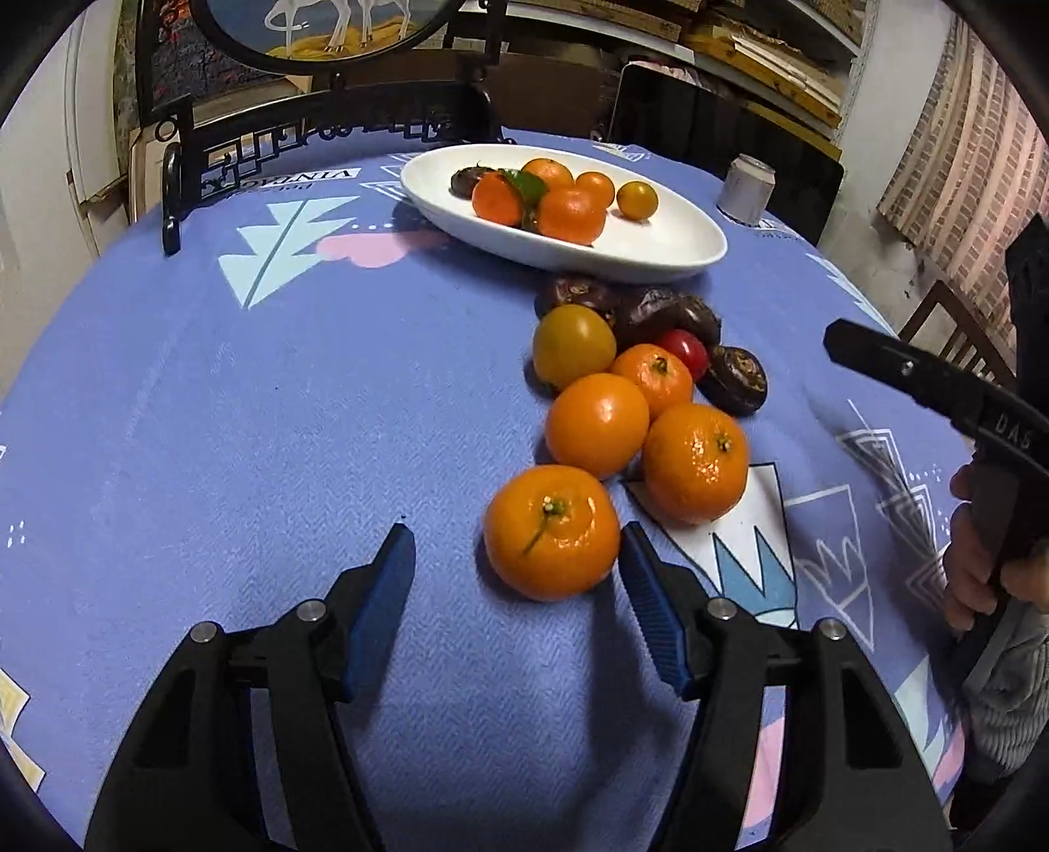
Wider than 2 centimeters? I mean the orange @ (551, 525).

yes

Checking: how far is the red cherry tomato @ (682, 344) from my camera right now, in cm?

Close to 17.9 centimeters.

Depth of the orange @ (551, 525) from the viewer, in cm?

The camera is 10.1 centimeters from the orange @ (551, 525).

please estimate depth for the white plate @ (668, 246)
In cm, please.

29.1 centimeters or so.

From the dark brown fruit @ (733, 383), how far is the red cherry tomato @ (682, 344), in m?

They're about 0.034 meters apart.

